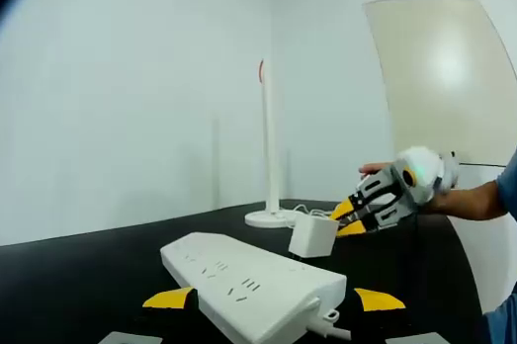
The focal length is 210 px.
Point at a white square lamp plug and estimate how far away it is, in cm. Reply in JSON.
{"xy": [312, 236], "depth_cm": 24.0}
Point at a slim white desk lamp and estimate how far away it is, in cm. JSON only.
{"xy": [268, 149], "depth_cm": 50.3}
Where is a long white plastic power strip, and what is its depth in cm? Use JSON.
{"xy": [254, 292], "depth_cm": 12.7}
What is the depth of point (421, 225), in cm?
35.7
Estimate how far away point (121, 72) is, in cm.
39.9
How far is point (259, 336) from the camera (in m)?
0.093
